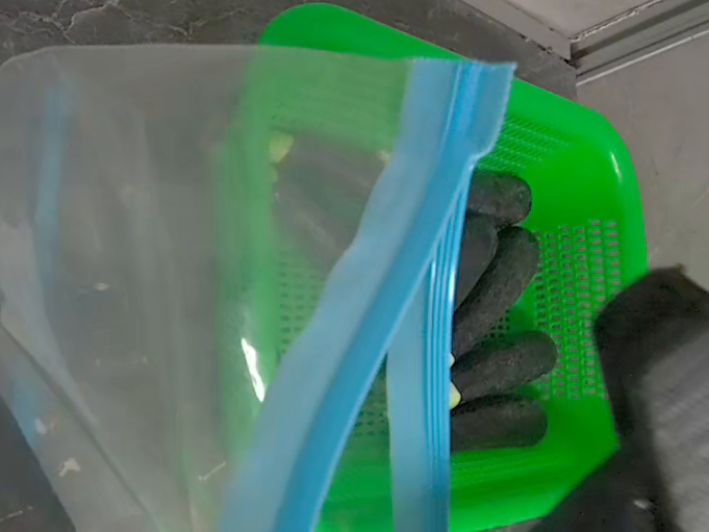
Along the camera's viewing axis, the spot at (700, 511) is 0.094 m out.
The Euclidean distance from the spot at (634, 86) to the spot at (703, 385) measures 0.749 m.
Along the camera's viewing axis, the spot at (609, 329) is 0.107 m out.
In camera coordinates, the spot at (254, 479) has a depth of 0.087 m.
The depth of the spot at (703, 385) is 0.096 m.
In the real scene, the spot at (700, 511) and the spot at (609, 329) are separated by 0.026 m, point to point.
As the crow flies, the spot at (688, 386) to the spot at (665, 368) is 0.004 m.
